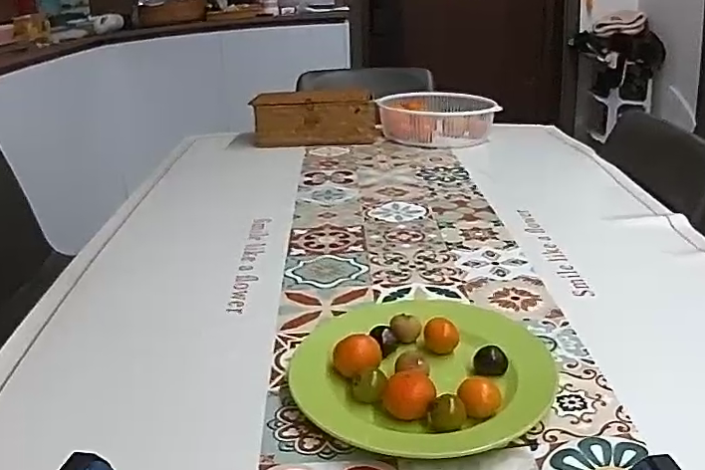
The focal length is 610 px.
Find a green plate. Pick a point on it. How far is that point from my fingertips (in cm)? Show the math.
Where the fingertips would meet: at (369, 444), depth: about 13.1 cm
Green plate: at (518, 395), depth: about 47.1 cm
Ahead = object depth - fingertip depth = 47.1 - 13.1 = 34.0 cm
Right of the fingertips: about 11.7 cm
Down from the fingertips: about 5.3 cm
Distance = sqrt(ahead^2 + right^2 + down^2) = sqrt(34.0^2 + 11.7^2 + 5.3^2) = 36.3 cm
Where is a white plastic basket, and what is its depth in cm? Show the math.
Pixel: (438, 117)
Opposite edges: (378, 120), (494, 120)
Apparent size = 494 - 378 = 116 px
Physical size: about 24.2 cm
Distance from the camera = focal length * physical size / apparent size = 610 * 24.2 / 116 = 127.3 cm
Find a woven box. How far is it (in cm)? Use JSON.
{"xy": [316, 117], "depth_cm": 123.0}
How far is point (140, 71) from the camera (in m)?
2.042
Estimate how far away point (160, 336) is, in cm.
58.5
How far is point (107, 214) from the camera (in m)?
1.941
